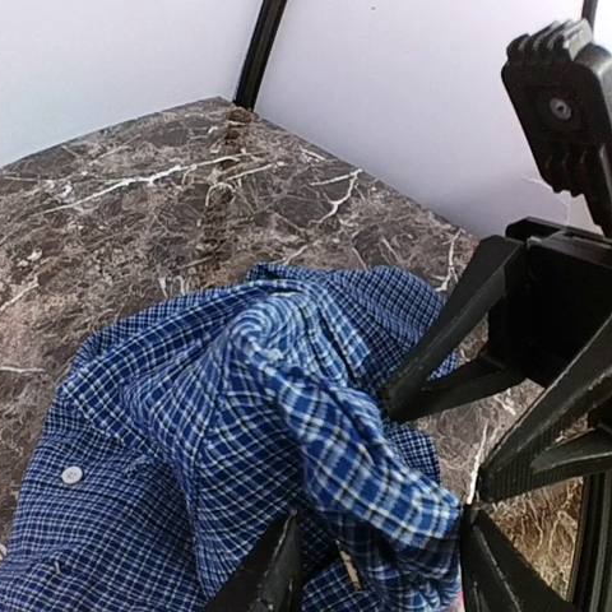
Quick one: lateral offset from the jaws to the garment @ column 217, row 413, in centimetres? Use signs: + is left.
+5.4
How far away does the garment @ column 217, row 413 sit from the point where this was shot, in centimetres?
14.5
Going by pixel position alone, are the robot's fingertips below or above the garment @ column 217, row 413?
below
